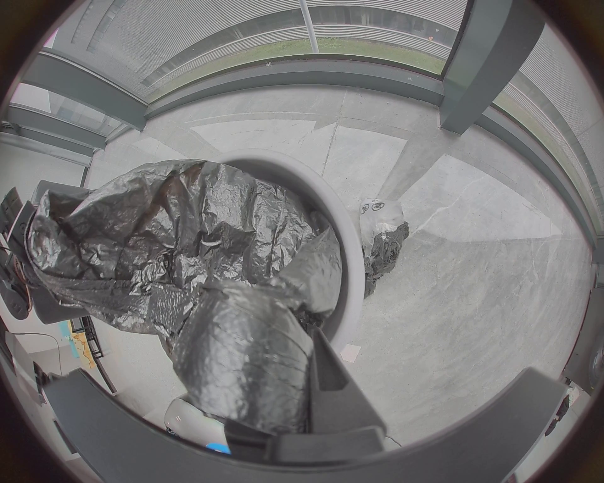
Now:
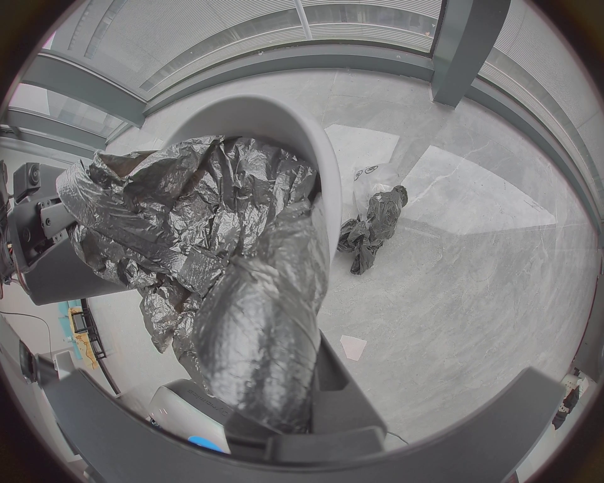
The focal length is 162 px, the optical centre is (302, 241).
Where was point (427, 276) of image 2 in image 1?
[421, 300]
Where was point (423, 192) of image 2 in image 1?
[423, 224]
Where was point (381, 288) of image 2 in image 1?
[379, 310]
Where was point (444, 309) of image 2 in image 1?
[435, 329]
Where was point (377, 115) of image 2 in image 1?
[385, 142]
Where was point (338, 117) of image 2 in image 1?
[346, 142]
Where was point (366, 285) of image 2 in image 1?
[366, 308]
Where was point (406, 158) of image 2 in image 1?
[410, 189]
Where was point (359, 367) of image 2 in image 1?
[357, 377]
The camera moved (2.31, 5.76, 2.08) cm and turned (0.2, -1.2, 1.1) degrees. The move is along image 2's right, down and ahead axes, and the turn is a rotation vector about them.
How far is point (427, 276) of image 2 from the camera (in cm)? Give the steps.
In image 1: (421, 300)
Lens distortion: too large to triangulate
Depth by eye ≈ 27.2 cm
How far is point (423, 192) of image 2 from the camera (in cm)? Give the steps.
In image 1: (423, 224)
Lens distortion: too large to triangulate
Depth by eye ≈ 27.9 cm
